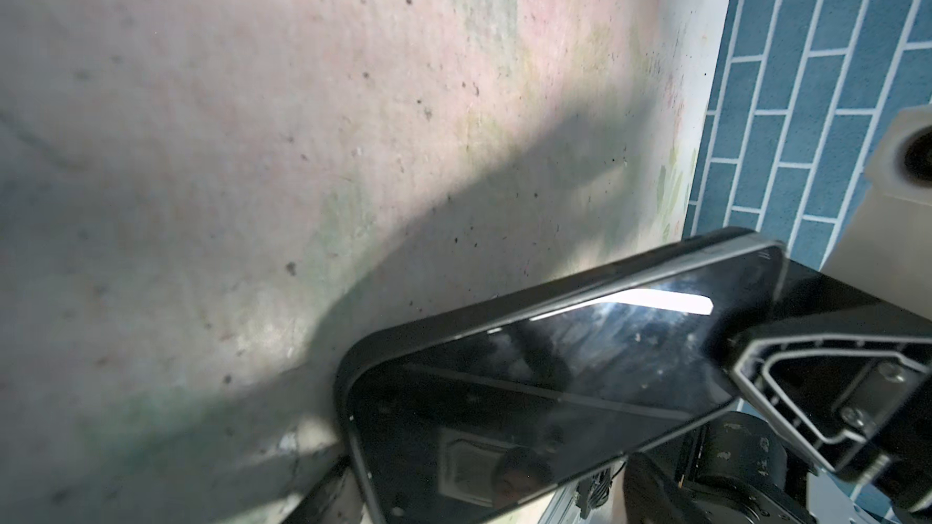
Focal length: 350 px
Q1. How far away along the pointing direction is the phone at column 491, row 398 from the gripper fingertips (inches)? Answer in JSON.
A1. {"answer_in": 0.4}

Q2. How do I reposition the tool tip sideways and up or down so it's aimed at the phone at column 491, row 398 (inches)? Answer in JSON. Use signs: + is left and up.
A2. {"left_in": 0.0, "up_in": 0.5}

